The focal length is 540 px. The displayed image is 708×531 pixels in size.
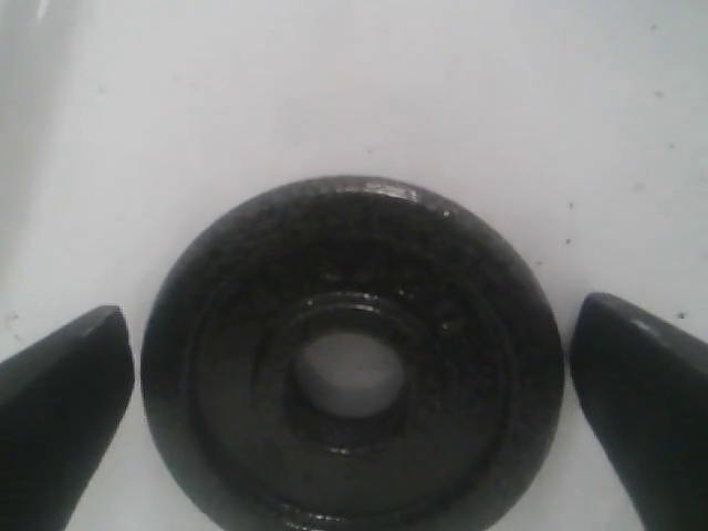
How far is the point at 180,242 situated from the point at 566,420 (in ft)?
0.350

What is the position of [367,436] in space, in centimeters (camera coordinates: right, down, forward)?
(0.4, 4.7, 13.3)

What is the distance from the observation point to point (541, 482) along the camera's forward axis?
0.142m

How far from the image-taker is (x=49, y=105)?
13.3 cm

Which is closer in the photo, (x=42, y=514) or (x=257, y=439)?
(x=42, y=514)

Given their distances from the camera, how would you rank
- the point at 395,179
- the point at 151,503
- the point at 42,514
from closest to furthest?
the point at 42,514 → the point at 395,179 → the point at 151,503

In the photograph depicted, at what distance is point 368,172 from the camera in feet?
0.430

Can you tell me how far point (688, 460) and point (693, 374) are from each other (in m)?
0.013

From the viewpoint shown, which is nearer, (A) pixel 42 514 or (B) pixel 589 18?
(A) pixel 42 514

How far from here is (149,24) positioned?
0.421 feet

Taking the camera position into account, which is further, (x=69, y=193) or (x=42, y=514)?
(x=69, y=193)

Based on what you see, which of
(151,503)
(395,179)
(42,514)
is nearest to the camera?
(42,514)

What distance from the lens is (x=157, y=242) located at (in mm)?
137

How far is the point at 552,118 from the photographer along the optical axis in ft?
0.414

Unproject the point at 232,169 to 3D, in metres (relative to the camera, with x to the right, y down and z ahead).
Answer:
(-0.029, -0.017, 0.133)

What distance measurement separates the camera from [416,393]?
0.127 m

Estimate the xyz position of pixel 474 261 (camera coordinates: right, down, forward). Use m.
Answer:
(0.027, 0.004, 0.118)

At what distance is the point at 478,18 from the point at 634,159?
1.90 inches

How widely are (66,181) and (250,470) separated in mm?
84

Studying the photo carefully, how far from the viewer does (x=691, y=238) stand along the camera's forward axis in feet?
0.422

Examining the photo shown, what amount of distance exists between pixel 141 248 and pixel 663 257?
127mm

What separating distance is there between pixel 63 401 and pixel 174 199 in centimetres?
5.7

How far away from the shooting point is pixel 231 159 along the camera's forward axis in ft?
0.435
